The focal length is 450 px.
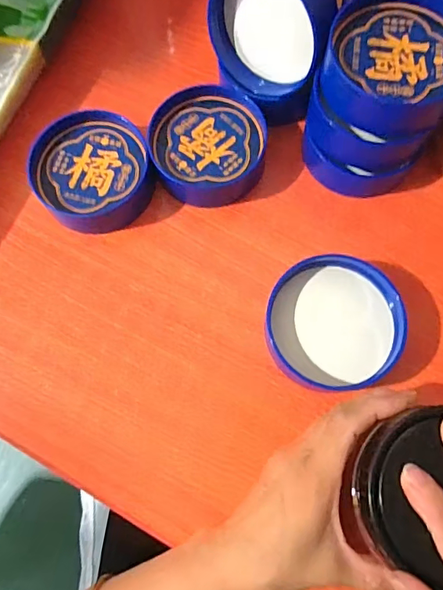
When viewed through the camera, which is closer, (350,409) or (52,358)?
(350,409)

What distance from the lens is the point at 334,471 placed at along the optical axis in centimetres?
24.7

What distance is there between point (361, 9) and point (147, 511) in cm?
37.1

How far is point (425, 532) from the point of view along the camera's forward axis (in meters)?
0.221

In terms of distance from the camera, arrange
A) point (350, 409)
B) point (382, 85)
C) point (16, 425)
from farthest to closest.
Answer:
point (16, 425)
point (382, 85)
point (350, 409)

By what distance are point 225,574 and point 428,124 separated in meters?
0.307

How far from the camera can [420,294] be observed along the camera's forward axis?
0.347 metres

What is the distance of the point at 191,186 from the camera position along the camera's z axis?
358mm

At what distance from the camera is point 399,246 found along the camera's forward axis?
35.7 centimetres

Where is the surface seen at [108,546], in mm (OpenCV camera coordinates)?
(-122, 272, 501)

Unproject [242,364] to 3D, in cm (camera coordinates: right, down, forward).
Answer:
(1.5, 5.1, 33.7)

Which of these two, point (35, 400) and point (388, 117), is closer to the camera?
point (388, 117)

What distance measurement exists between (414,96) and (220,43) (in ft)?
0.536

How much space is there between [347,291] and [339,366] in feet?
0.182

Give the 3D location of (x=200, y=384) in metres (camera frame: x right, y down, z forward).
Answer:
(-0.015, 0.065, 0.334)

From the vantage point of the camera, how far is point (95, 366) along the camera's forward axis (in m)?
0.340

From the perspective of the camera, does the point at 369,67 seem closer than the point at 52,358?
Yes

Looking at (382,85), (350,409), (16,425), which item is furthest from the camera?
(16,425)

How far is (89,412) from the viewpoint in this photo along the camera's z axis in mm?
327

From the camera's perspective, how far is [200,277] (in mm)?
352

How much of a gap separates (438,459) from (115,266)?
0.254 m

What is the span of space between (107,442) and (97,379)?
45 mm

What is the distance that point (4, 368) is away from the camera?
0.342 meters
